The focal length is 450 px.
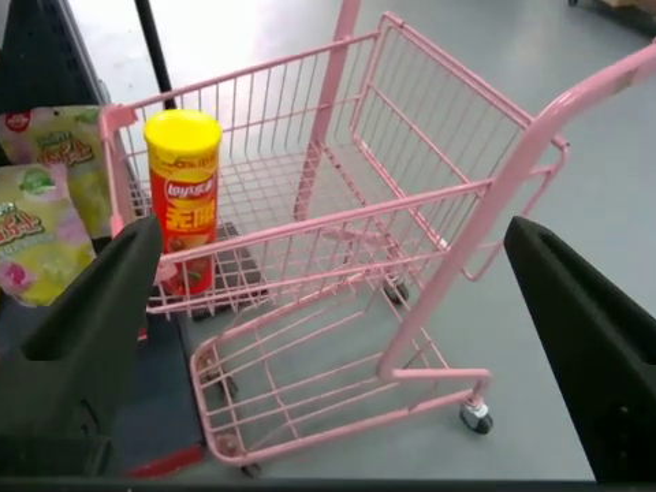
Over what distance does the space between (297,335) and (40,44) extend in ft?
2.742

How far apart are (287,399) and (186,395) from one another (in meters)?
0.239

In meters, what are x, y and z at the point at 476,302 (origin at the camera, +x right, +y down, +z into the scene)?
(0.403, 0.157, 1.279)

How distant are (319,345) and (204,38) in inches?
68.01

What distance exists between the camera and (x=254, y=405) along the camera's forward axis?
1034mm

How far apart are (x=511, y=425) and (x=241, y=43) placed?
6.489 feet

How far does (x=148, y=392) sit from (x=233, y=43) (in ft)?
5.901

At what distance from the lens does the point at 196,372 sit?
98.6 centimetres

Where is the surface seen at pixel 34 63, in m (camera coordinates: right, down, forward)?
(-0.420, -0.261, 0.620)

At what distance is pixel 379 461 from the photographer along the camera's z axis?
3.258 feet

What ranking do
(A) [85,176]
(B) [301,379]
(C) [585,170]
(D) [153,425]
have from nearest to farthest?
(A) [85,176] → (D) [153,425] → (B) [301,379] → (C) [585,170]

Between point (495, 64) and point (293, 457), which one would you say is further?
point (495, 64)

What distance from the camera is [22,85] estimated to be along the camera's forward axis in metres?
0.632

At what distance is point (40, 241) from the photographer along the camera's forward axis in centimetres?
56.8

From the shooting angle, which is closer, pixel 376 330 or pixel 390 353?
pixel 390 353

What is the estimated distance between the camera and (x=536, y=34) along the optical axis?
2604 mm

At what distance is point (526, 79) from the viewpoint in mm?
2288

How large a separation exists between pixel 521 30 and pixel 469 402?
7.757 feet

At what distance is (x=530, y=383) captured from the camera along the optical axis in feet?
3.742

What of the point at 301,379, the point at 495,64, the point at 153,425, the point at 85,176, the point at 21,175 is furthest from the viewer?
the point at 495,64

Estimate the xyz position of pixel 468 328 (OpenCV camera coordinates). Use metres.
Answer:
(0.365, 0.219, 1.225)

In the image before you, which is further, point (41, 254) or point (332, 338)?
point (332, 338)

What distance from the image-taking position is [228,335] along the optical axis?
1.103 metres
